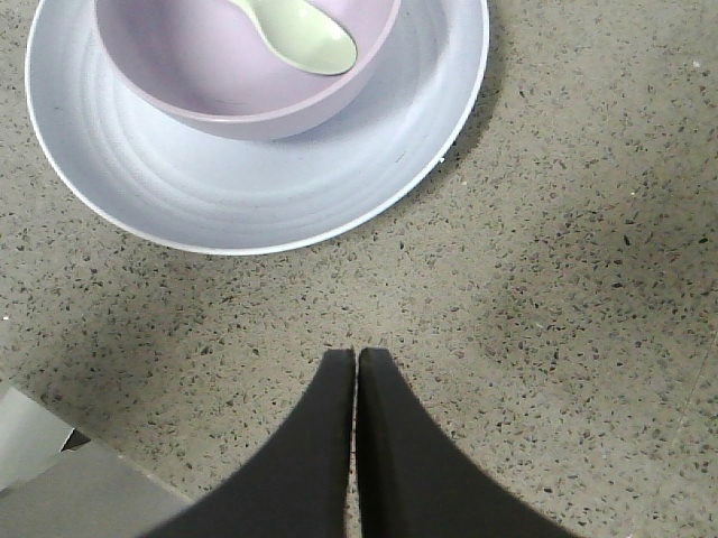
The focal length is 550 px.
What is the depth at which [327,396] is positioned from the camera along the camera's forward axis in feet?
0.31

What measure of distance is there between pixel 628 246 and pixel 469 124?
0.301 feet

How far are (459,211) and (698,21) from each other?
0.530 ft

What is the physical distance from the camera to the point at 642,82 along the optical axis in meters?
0.28

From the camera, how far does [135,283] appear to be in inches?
10.25

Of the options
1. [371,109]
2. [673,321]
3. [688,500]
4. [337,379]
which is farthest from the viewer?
[371,109]

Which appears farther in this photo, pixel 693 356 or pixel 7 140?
pixel 7 140

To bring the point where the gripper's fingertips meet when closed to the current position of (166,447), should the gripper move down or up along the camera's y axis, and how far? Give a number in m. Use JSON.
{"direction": "down", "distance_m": 0.051}

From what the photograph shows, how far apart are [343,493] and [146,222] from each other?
7.93 inches

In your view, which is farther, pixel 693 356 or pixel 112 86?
pixel 112 86

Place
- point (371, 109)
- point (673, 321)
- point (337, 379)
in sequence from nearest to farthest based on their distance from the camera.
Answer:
1. point (337, 379)
2. point (673, 321)
3. point (371, 109)

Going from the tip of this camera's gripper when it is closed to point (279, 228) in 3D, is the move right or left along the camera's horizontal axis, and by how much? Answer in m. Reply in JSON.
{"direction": "left", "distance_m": 0.036}

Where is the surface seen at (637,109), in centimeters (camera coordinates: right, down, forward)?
(13.3, -7.1, 27.0)

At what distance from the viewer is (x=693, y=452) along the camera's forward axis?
0.22 m

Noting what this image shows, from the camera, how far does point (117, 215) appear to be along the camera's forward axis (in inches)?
9.47

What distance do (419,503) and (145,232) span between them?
20.1cm

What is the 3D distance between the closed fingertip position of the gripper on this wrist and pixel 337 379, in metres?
0.02

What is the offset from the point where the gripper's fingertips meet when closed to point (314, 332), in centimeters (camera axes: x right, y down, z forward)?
(-2.0, 0.4, 12.6)

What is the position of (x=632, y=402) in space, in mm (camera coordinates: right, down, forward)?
(110, 60, 229)

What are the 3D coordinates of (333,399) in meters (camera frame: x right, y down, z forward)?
(-0.004, 0.024, 0.093)

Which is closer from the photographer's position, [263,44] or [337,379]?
[337,379]

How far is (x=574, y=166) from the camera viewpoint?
263 mm

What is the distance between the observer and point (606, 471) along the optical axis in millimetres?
222

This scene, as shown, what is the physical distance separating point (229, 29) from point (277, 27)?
0.03 meters

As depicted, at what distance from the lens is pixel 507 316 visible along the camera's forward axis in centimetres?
24.3

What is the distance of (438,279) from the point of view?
0.25 meters

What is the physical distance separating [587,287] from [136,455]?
20.6cm
